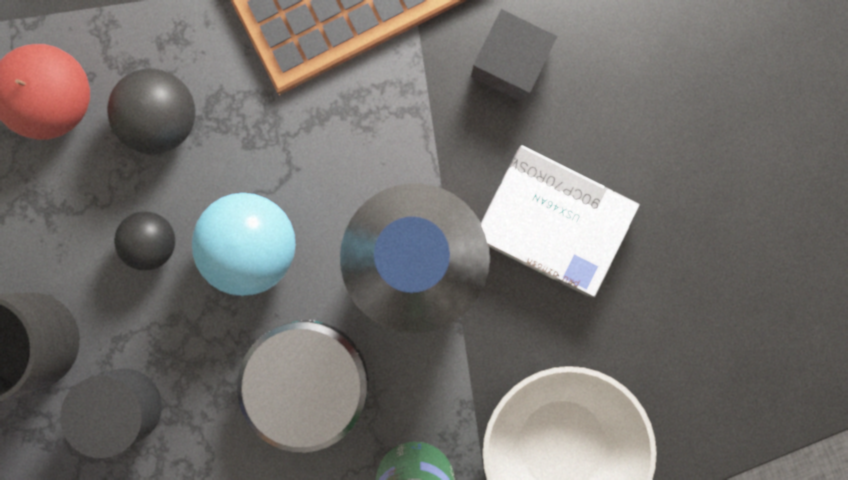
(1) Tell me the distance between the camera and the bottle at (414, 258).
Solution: Estimated at 40.5 cm.
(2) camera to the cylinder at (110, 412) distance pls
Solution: Estimated at 65.2 cm.
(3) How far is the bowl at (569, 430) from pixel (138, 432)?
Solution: It comes to 28.5 cm.
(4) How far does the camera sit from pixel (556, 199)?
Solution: 68.0 cm, roughly.
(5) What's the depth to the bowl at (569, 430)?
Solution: The bowl at (569, 430) sits about 70.0 cm away.
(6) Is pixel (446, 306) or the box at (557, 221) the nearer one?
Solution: Pixel (446, 306) is in front.
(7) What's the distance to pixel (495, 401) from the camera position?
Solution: Depth: 70.5 cm.
